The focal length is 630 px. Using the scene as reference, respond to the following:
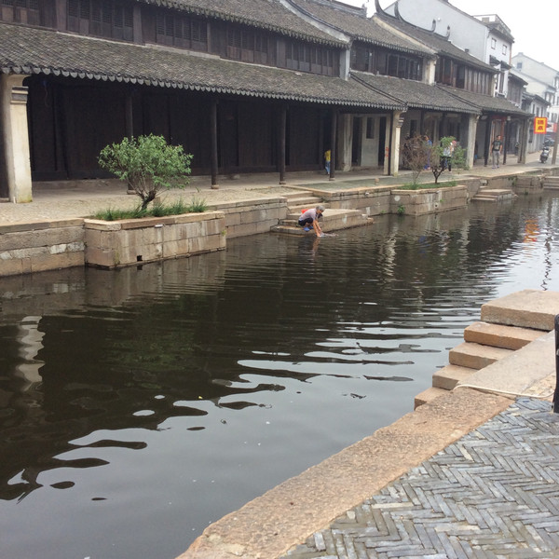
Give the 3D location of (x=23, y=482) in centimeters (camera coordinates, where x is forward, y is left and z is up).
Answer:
(457, 187, -148)

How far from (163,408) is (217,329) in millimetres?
2482

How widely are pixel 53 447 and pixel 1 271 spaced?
6560 millimetres

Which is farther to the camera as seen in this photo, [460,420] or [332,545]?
[460,420]

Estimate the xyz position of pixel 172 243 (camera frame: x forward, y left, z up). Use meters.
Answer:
(12.89, 2.20, 0.74)

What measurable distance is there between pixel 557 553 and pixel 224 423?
307 cm

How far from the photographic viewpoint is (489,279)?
1169cm

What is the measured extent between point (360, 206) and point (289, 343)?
13.5m

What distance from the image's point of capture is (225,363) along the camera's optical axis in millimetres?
6980

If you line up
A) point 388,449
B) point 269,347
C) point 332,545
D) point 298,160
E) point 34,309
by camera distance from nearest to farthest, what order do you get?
point 332,545, point 388,449, point 269,347, point 34,309, point 298,160

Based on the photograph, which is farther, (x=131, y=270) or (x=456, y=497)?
(x=131, y=270)

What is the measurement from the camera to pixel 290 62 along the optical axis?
2414 centimetres

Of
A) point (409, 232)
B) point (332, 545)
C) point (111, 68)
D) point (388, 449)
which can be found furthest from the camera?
point (409, 232)

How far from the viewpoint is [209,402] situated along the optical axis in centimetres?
599

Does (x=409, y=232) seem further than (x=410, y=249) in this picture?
Yes

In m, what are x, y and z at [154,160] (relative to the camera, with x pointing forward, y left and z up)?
(12.57, 2.52, 2.39)

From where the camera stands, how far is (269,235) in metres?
16.5

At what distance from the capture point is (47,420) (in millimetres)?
5547

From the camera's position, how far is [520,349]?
6039 millimetres

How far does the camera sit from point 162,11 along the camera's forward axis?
1888 centimetres

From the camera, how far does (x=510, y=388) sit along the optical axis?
5102 millimetres

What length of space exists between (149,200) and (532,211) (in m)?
17.2

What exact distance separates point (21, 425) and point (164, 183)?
788 centimetres
